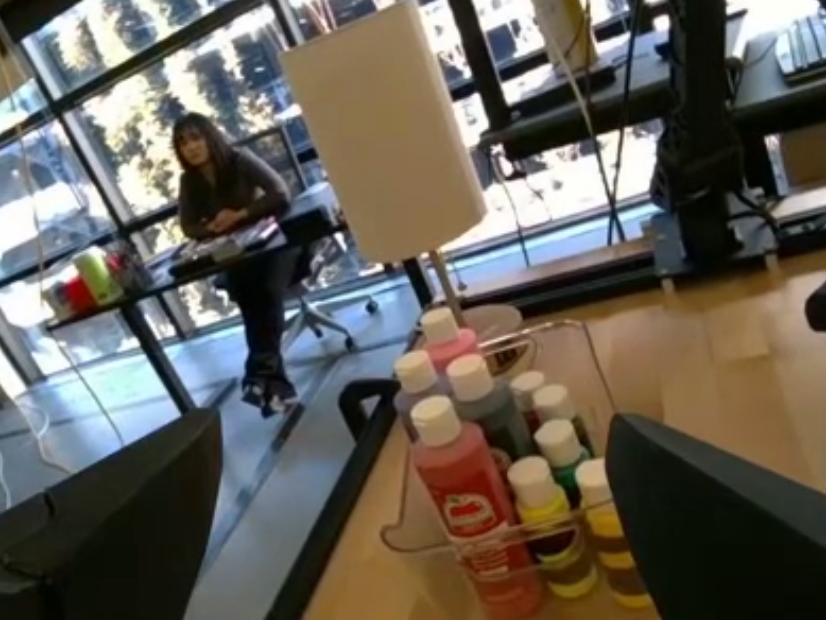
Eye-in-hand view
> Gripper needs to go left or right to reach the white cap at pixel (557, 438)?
right
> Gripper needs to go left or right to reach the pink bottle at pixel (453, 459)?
right
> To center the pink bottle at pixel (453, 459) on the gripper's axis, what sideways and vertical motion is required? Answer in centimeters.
right: 5.5 cm, then down: 17.5 cm
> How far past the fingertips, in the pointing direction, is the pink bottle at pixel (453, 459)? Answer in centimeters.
28.2 cm
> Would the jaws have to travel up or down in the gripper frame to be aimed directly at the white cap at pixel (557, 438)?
down
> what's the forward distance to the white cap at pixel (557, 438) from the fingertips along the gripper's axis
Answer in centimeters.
31.7 cm
